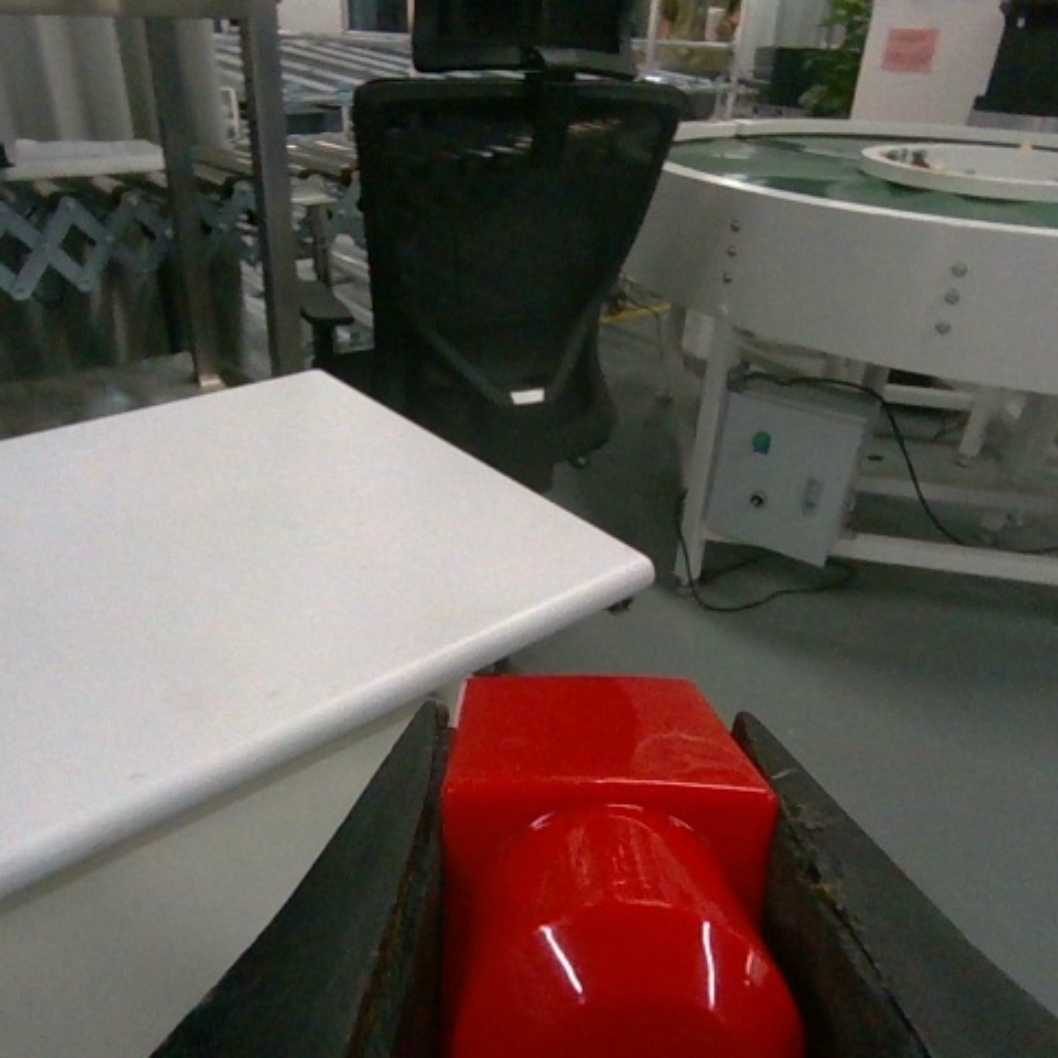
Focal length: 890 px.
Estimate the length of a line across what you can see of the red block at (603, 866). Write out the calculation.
Physical size ≈ 2.8 cm
Opposite edges: (446, 866), (765, 866)
Size in the image = 765 - 446 = 319 px
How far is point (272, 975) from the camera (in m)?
0.065
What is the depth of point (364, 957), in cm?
6.6
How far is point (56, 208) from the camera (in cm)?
159.1
